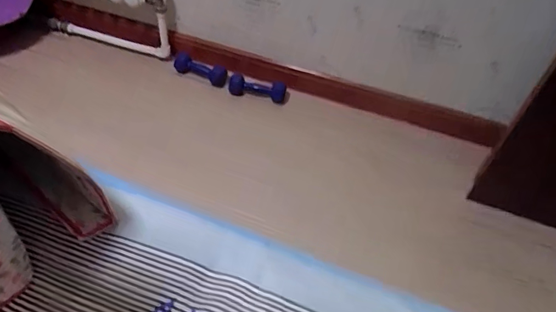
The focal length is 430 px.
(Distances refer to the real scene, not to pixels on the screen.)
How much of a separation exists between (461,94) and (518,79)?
0.183m

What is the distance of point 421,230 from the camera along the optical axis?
57.51 inches

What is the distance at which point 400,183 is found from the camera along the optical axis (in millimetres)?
1499

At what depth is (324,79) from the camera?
1621mm

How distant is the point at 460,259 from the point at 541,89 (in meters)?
0.568

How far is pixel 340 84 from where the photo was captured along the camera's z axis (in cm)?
161.5

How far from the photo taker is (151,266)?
476 millimetres

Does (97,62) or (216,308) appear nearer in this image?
(216,308)

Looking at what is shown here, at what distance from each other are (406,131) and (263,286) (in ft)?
3.927

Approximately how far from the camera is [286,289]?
1.535ft

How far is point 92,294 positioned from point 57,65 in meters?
1.620

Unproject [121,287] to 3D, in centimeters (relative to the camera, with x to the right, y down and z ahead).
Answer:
(-17.2, 14.4, 46.5)

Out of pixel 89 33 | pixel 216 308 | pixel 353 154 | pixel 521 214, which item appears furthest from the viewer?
pixel 89 33

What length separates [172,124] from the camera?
1.750 m

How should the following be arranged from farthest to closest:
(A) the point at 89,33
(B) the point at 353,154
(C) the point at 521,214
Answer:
(A) the point at 89,33 → (B) the point at 353,154 → (C) the point at 521,214

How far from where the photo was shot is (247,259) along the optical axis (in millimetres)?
483

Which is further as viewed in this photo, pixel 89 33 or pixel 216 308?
pixel 89 33

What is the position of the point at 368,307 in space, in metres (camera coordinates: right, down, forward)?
(0.093, 0.158, 0.466)

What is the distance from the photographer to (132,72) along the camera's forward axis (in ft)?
5.718

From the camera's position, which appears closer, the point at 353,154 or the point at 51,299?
the point at 51,299

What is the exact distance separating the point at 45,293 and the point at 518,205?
4.153 ft

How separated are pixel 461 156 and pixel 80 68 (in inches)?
60.33

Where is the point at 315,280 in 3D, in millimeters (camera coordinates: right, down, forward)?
(40, 135, 481)
